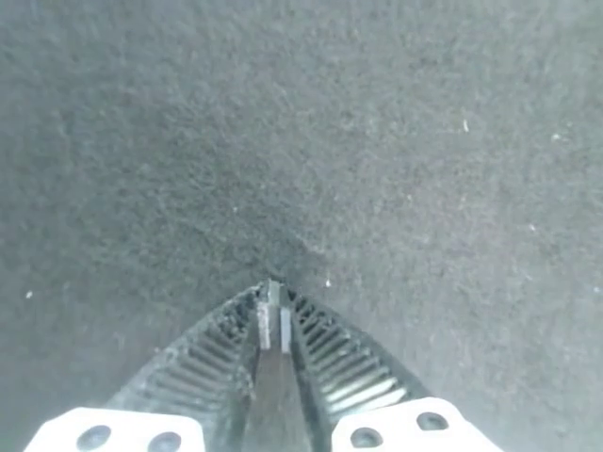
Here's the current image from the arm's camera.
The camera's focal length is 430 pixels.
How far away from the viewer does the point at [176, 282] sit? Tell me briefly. Around 12.4 cm.
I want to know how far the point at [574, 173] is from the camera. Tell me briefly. About 11.9 cm.
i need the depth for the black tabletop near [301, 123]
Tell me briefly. It's about 11.3 cm away.
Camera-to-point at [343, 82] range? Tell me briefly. Estimated at 11.1 cm.
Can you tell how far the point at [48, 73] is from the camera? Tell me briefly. Looks like 10.8 cm.
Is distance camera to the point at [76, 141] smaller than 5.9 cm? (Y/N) N
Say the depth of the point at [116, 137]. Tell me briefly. Close to 11.1 cm.
